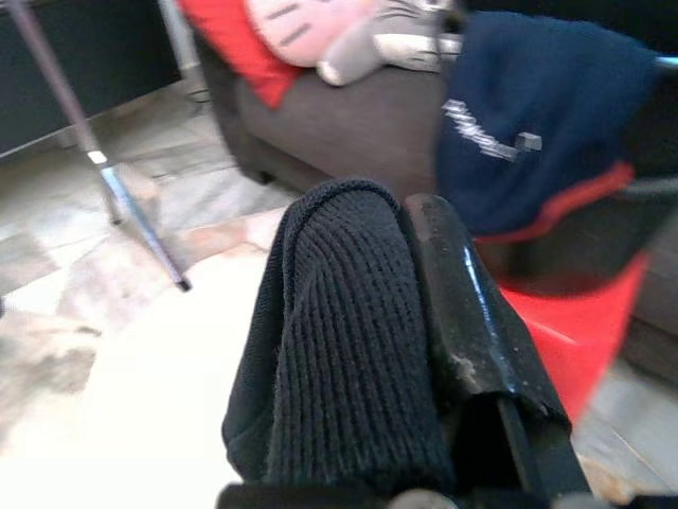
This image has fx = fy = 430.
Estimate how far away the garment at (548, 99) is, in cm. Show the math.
Actual size: about 15.5 cm
Edge pixels: (520, 230), (565, 21)
Apparent size = sqrt((565 - 520)^2 + (230 - 21)^2) = 214 px
Distance from the camera = focal length * actual size / apparent size = 430 * 15.5 / 214 = 31.1 cm
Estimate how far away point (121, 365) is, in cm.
95.2
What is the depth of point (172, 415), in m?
0.865
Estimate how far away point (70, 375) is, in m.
0.938
